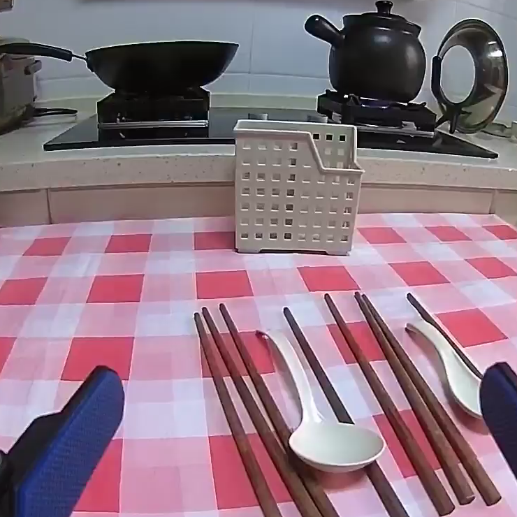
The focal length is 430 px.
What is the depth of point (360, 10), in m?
1.07
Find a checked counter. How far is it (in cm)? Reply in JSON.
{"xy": [39, 279], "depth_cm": 41.2}
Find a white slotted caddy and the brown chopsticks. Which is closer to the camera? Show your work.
White slotted caddy: pixel (297, 188), depth ≈ 48.3 cm
Brown chopsticks: pixel (258, 421), depth ≈ 27.0 cm
Compare the depths: 27.0 < 48.3
Closer: brown chopsticks
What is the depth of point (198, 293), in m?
0.42
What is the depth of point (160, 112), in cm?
73.4
